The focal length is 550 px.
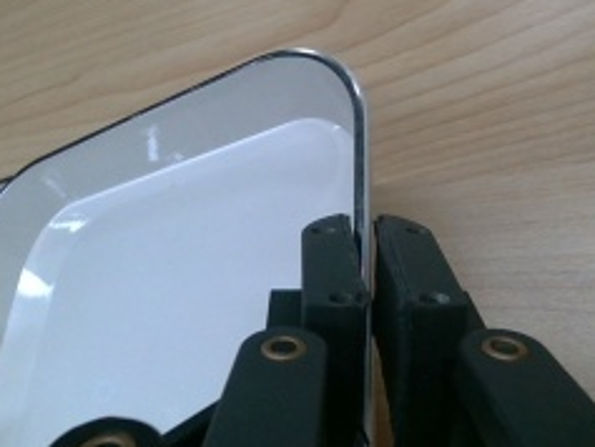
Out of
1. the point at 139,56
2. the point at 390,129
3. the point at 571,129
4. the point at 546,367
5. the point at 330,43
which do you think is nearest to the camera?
the point at 546,367

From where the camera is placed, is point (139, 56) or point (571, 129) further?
point (139, 56)

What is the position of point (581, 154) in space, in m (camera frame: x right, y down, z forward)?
(0.073, -0.018, 0.138)

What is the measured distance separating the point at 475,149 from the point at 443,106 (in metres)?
0.02

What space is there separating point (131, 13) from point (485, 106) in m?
0.18

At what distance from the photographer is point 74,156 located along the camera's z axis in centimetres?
18.9

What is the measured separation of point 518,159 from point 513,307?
0.135 ft

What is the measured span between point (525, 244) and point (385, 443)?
60 millimetres

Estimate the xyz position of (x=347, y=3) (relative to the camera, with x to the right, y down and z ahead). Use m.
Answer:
(0.019, -0.080, 0.199)

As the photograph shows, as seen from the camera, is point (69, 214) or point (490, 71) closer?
point (490, 71)

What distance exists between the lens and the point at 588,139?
13.9 centimetres

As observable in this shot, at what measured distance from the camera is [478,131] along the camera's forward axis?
15.4 centimetres

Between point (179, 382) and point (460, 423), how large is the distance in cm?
8.9

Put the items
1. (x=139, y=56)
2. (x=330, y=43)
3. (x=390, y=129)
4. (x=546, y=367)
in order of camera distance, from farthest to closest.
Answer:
(x=139, y=56), (x=330, y=43), (x=390, y=129), (x=546, y=367)

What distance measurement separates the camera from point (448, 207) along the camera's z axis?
148 millimetres

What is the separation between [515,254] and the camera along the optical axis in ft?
0.44

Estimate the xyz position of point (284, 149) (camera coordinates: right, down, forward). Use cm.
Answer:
(-0.4, -2.2, 16.3)

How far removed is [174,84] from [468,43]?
11.6cm

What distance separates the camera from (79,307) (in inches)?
7.08

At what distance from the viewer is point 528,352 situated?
0.07m

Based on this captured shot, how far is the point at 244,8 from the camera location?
0.22m

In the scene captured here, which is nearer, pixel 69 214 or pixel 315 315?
pixel 315 315

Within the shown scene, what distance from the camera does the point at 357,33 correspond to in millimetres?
191
